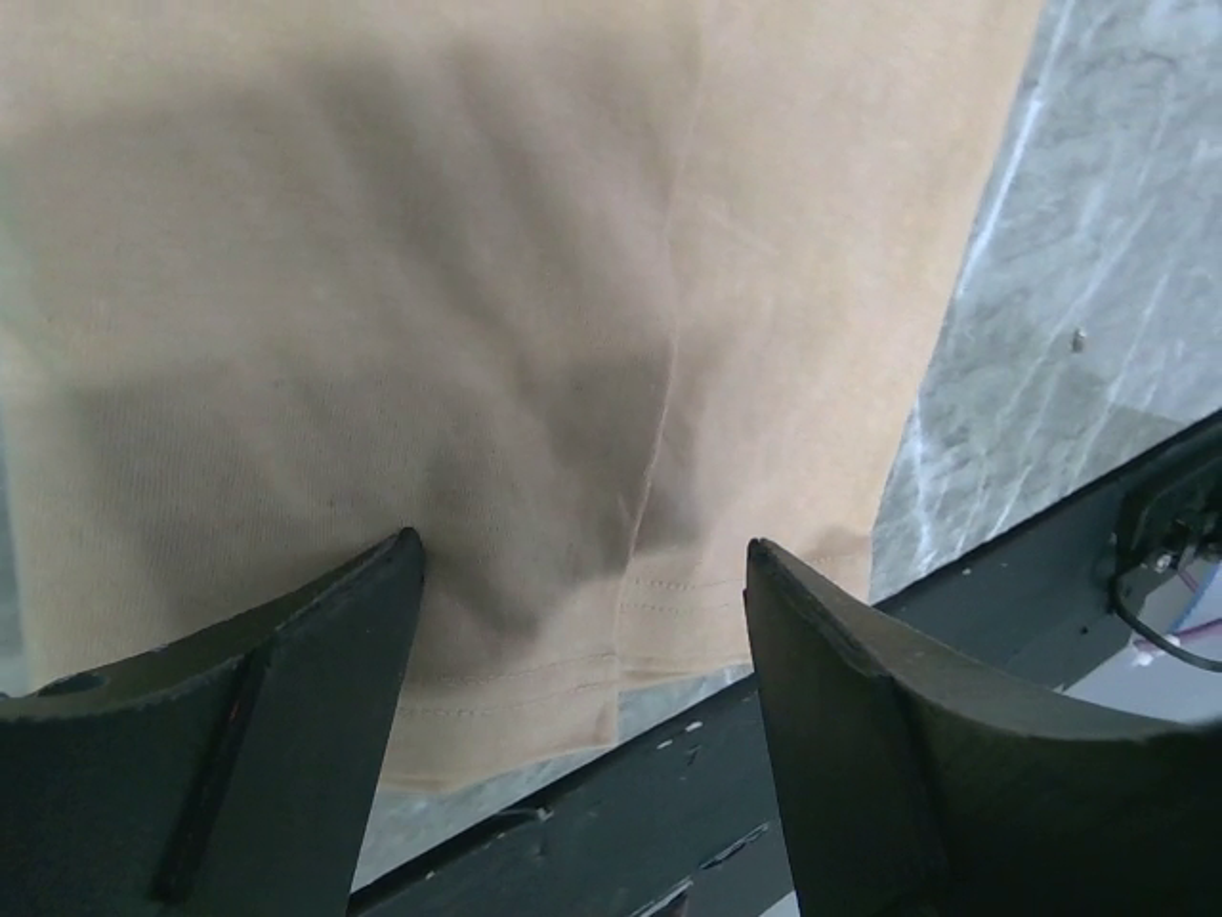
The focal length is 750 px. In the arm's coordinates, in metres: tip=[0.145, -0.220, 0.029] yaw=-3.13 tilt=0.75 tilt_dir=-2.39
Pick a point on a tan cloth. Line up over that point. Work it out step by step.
Tan cloth: pixel (566, 287)
Where the gripper would land: (538, 520)
Error right in the image ≈ 0.008 m
Error up in the image ≈ 0.049 m
Image right, in the arm's axes = (cos(yaw), sin(yaw)) = (cos(-3.13), sin(-3.13)) = (-1.000, -0.012)
Image up, in the arm's axes = (-sin(yaw), cos(yaw)) = (0.012, -1.000)
Move = error right × image right + error up × image up = 0.008 × (-1.000, -0.012) + 0.049 × (0.012, -1.000) = (-0.007, -0.049) m
Target = tip + move = (0.145, -0.220) + (-0.007, -0.049) = (0.138, -0.269) m
Length of the move = √((-0.007)² + (-0.049)²) = 0.049 m
Lined up before moving (within 0.02 m)? 0.049 ≥ 0.02, so no
